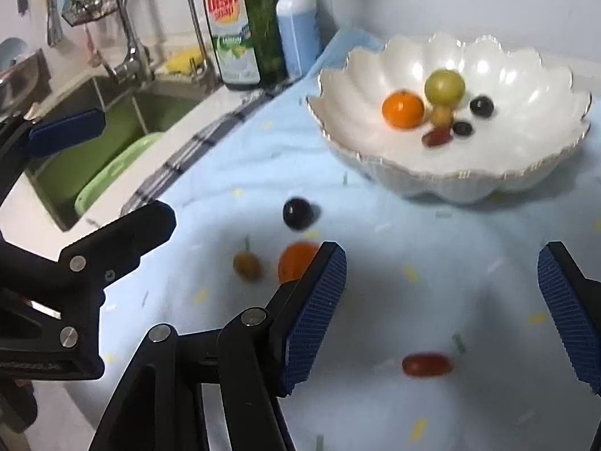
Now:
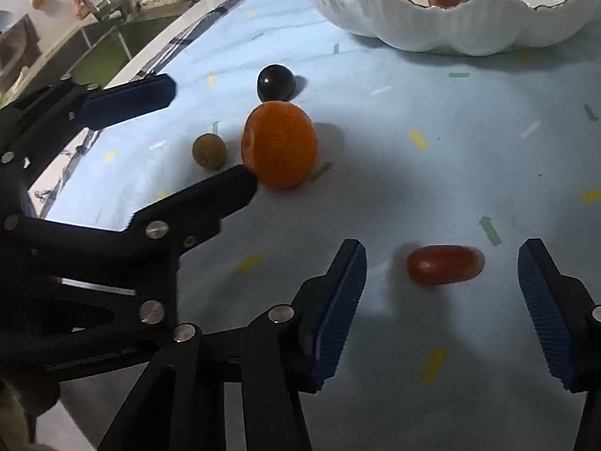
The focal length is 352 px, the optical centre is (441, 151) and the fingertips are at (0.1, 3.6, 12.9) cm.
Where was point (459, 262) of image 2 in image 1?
[436, 363]
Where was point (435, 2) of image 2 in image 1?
[427, 143]
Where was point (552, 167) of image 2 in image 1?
[510, 295]
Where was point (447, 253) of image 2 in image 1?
[428, 357]
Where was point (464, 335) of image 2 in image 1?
[441, 411]
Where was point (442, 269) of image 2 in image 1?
[424, 368]
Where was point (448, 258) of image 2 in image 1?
[429, 360]
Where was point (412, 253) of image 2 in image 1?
[404, 358]
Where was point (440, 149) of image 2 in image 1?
[427, 280]
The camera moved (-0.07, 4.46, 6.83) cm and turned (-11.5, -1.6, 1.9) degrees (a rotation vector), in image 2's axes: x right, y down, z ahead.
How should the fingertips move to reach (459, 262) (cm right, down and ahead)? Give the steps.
In image 1: (436, 363)
Lens distortion: too large to triangulate
Depth by eye ≈ 13.7 cm
Right of the camera ≈ 0.7 cm
Down from the camera ≈ 4.5 cm
From the fingertips = (right, down, depth) − fingertips = (0.7, 4.5, 13.7) − (0.1, 3.6, 12.9) = (0.6, 0.9, 0.8) cm
Would closing now pinch that exact spot? maybe
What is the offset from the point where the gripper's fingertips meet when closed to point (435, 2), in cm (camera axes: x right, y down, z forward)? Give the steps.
In image 1: (427, 143)
Lens distortion: too large to triangulate
Depth by eye ≈ 27.4 cm
Right of the camera ≈ -0.6 cm
Down from the camera ≈ -12.3 cm
From the fingertips = (right, down, depth) − fingertips = (-0.6, -12.3, 27.4) − (0.1, 3.6, 12.9) = (-0.7, -15.9, 14.5) cm
Would closing now pinch that exact spot? no
